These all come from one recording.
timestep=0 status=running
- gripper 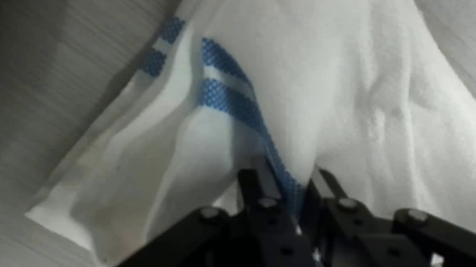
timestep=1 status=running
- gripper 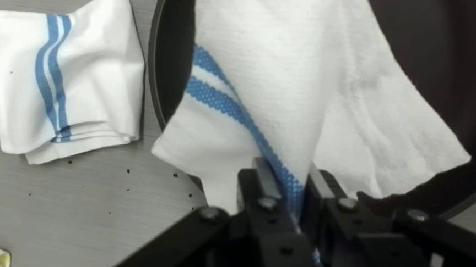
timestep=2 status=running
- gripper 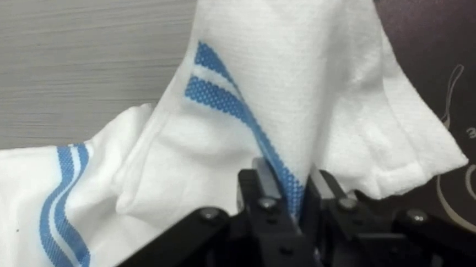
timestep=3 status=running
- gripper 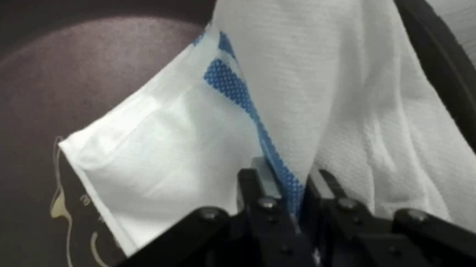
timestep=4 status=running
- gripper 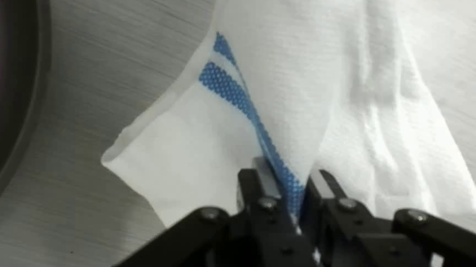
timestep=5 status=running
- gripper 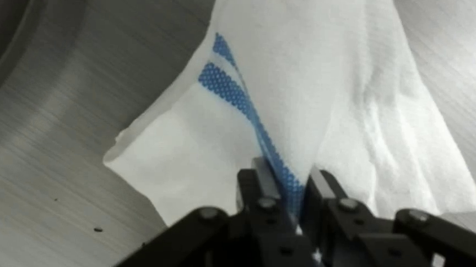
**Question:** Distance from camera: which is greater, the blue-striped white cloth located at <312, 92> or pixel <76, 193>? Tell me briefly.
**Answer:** pixel <76, 193>

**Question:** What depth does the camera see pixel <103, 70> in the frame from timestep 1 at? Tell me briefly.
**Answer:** 0.401 metres or so.

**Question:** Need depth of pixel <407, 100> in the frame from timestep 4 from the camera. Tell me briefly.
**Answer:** 0.175 metres from the camera.

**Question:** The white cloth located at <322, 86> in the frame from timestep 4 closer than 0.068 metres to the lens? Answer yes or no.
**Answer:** No

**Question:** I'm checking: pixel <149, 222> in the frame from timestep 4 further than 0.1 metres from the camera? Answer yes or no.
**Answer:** Yes

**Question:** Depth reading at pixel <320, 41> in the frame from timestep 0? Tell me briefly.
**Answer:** That's 0.146 metres.

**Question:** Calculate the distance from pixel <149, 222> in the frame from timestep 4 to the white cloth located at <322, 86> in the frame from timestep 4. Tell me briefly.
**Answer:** Around 0.188 metres.

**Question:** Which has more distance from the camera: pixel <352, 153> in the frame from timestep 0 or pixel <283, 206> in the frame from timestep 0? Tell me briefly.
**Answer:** Looks like pixel <352, 153> in the frame from timestep 0.

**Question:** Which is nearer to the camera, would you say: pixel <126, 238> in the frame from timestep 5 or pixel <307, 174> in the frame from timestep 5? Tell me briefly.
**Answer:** pixel <307, 174> in the frame from timestep 5

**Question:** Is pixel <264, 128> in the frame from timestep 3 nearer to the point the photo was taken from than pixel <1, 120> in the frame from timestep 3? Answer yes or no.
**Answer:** Yes

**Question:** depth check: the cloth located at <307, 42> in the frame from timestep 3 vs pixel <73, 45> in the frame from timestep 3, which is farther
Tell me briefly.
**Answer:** Looks like pixel <73, 45> in the frame from timestep 3.

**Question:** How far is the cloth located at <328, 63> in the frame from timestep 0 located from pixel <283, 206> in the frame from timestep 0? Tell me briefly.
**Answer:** Approximately 0.055 metres.

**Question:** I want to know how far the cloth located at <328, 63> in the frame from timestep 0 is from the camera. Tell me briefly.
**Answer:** I'd estimate 0.149 metres.

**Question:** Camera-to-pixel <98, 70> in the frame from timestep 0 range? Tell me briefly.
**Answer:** The depth is 0.158 metres.

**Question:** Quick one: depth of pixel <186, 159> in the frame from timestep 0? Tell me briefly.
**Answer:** Estimated at 0.161 metres.

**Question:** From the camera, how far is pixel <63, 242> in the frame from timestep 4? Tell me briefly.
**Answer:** 0.280 metres or so.

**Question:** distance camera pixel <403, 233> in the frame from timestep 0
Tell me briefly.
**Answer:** That's 0.122 metres.

